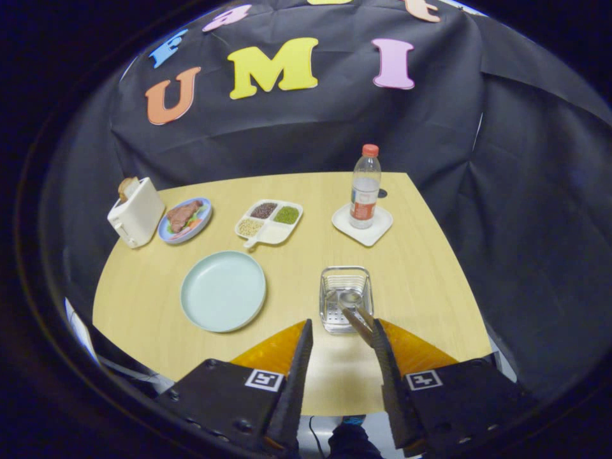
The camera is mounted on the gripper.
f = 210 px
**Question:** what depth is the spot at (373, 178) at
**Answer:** About 37.7 cm from the camera.

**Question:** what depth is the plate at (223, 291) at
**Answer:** About 39.5 cm from the camera.

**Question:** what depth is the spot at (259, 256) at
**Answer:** About 46.8 cm from the camera.

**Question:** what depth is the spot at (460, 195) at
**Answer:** About 74.2 cm from the camera.

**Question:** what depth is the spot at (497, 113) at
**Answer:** About 36.7 cm from the camera.

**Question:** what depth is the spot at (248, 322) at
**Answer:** About 33.0 cm from the camera.

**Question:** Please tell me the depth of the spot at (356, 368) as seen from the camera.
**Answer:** Looks like 24.1 cm.

